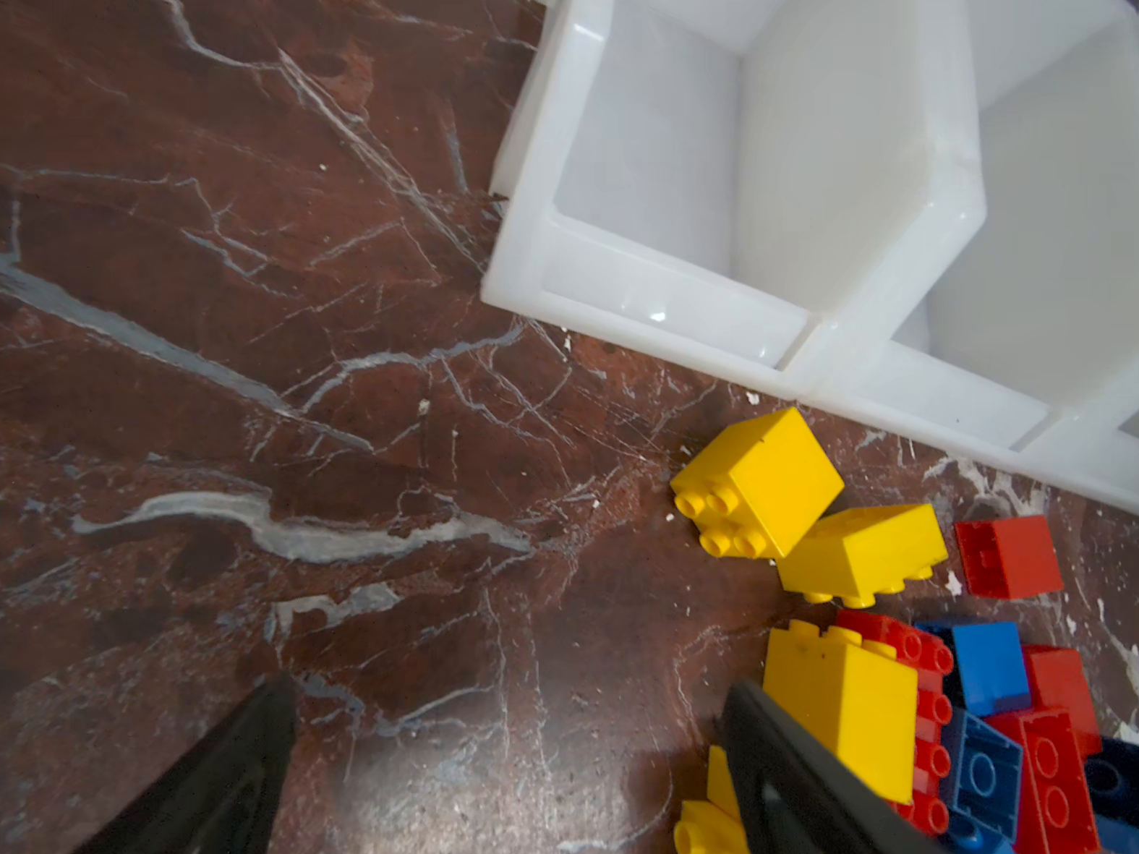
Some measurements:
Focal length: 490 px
Which image direction, left or right, takes a centred tool away from the blue lego at column 979, row 790? -> Left.
Reading the image from left to right, which do you come to first, the yellow lego at column 757, row 486 or the blue lego at column 979, row 790? -> The yellow lego.
Reading the picture downward from its upper edge, which comes last, the blue lego at column 979, row 790 or the yellow lego at column 757, row 486? -> The blue lego.
If this photo were rotated a quarter turn anticlockwise, which part would the red lego at column 1008, row 549 end up in, bottom or top? -> Top.
If you rotated this photo by 180 degrees, would the red lego at column 1008, row 549 be the higher of the two, compared with the glossy yellow studded brick at column 839, row 682? -> No.
